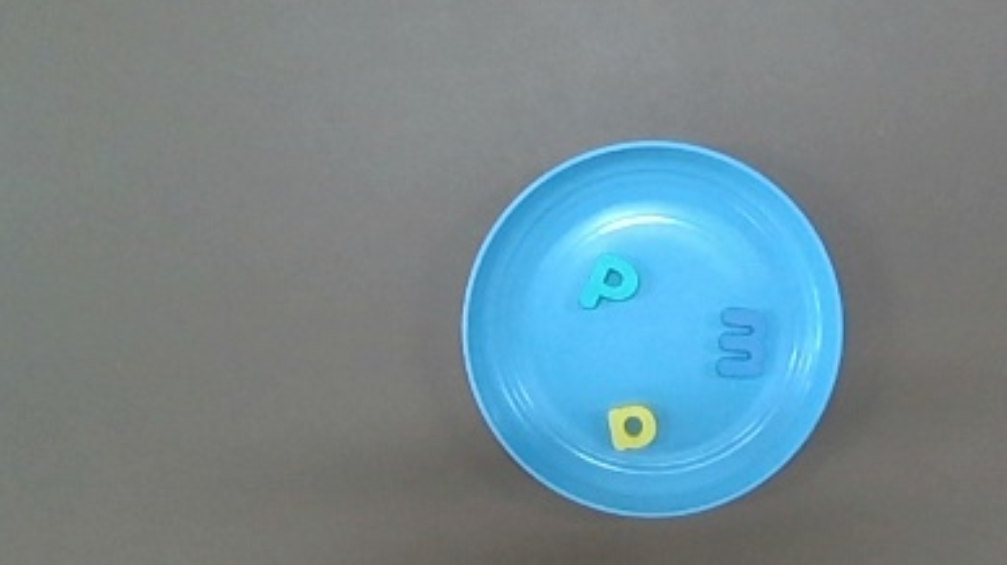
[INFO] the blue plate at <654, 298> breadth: 19.7 centimeters
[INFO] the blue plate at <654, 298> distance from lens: 54.3 centimeters
